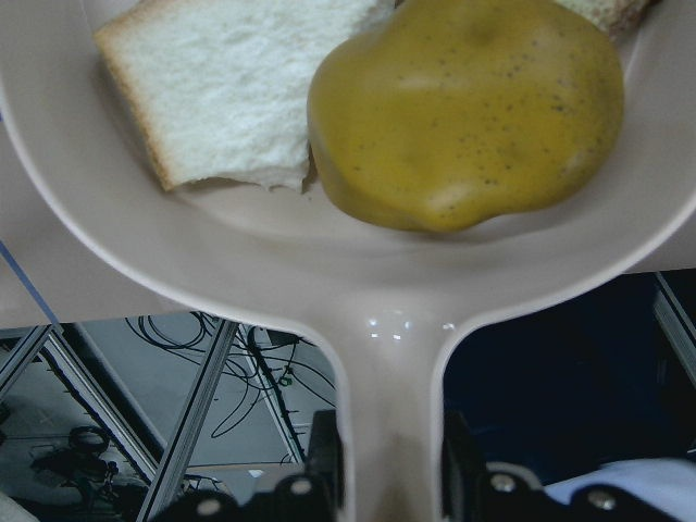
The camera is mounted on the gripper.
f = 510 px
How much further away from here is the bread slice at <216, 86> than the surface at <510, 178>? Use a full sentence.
The bread slice at <216, 86> is farther from the camera than the surface at <510, 178> by 4.1 centimetres.
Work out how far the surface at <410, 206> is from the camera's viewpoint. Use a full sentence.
From where the picture was taken, the surface at <410, 206> is about 15.9 centimetres away.
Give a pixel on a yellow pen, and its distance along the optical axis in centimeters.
There isn't a yellow pen in this view.
